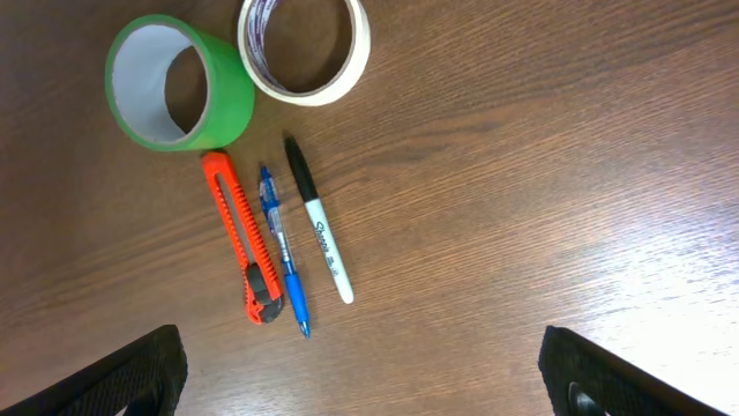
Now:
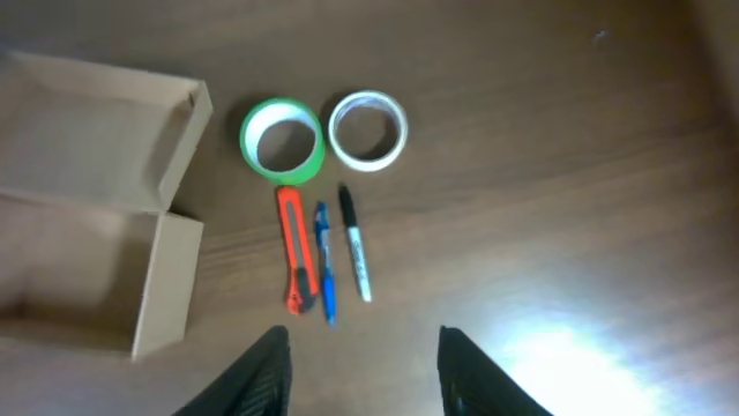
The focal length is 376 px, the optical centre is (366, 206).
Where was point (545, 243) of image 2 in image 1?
[655, 183]
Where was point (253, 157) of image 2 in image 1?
[137, 124]
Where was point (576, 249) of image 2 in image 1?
[727, 187]
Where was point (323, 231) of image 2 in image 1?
[272, 210]
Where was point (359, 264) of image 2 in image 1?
[329, 253]
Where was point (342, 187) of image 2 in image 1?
[287, 139]
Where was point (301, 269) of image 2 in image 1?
[254, 265]
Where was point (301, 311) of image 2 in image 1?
[265, 319]
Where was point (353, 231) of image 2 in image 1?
[312, 207]
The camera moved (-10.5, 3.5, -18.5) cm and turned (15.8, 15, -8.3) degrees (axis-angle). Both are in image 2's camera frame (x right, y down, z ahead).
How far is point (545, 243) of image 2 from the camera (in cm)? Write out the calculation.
In image 1: (655, 183)
Lens distortion: small
Without the rotation = (655, 183) rotated by (-15.8, -15, 8.3) degrees = (522, 315)
Parallax in y = 315 - 243 = 72 px
Pixels from centre = 315 - 206 = 109 px
Depth = (focal length * move down - pixels from centre * move ahead) / parallax = (376 * 3.5 - 109 * (-18.5)) / 72 = (1316 - (-2016.5)) / 72 = 3332.5 / 72 = 46.3 cm
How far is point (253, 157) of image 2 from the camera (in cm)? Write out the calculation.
In image 1: (137, 124)
Lens distortion: small
Without the rotation = (137, 124) rotated by (-15.8, -15, 8.3) degrees = (-4, 177)
Parallax in x = -4 - 253 = -257 px
Pixels from centre = -4 - 366 = -370 px
Depth = (focal length * move right - pixels from centre * move ahead) / parallax = (376 * (-10.5) - (-370) * (-18.5)) / (-257) = (-3948 - 6845) / (-257) = -10793 / (-257) = 42.0 cm
